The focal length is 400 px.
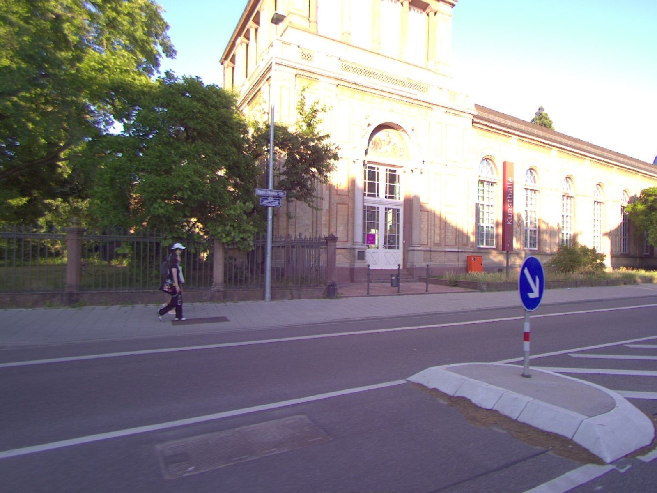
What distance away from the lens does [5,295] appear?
35.4 feet

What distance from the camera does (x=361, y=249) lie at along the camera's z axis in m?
19.5

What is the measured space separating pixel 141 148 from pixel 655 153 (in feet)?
276

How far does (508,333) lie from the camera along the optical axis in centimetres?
779

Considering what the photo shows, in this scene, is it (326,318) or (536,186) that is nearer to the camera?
(326,318)

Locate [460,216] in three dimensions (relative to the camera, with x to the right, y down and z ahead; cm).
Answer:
(770, -166, 2314)

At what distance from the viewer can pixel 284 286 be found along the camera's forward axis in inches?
520

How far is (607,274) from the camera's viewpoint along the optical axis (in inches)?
886

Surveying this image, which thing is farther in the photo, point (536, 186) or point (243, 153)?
point (536, 186)

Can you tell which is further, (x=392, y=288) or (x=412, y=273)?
(x=412, y=273)

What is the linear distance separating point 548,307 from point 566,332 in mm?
4778

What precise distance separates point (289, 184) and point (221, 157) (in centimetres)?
325

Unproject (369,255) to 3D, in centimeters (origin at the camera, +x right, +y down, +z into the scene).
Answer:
(214, 47, 2084)

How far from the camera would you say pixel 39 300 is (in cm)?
1096

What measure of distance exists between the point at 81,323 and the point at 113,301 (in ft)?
9.01

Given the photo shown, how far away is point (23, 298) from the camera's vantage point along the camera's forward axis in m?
10.9

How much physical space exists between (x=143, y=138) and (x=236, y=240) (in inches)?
141

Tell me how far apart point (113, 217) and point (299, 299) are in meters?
5.75

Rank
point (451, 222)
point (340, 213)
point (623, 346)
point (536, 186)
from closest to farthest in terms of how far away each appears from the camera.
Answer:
point (623, 346) < point (340, 213) < point (451, 222) < point (536, 186)

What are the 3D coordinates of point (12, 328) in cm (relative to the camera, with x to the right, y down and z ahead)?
(-621, 155, 842)

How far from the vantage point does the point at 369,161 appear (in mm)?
20925

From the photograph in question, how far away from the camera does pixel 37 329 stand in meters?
8.39

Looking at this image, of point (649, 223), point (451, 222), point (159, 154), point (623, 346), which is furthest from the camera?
point (649, 223)
